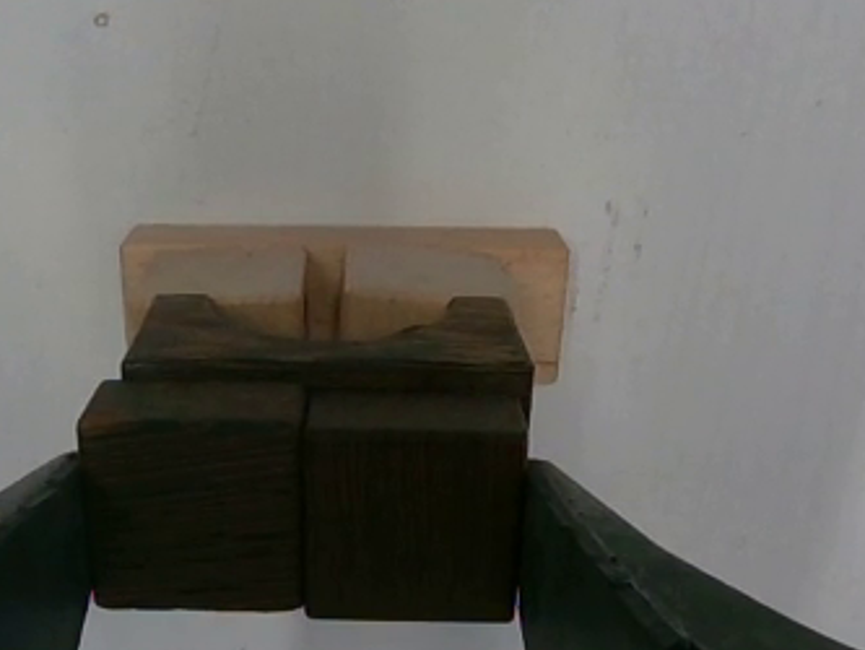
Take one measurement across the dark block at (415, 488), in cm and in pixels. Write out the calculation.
Physical size ≈ 3.2 cm
Opposite edges: (415, 396), (415, 620)
Apparent size = 620 - 396 = 224 px
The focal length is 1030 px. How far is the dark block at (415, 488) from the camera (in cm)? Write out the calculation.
Depth = focal length * physical size / apparent size = 1030 * 3.2 / 224 = 14.7 cm
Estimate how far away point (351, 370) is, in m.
0.14
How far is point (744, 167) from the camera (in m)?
0.21
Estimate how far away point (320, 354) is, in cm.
14.7
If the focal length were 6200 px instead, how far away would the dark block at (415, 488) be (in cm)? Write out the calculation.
Depth = focal length * physical size / apparent size = 6200 * 3.2 / 224 = 88.6 cm
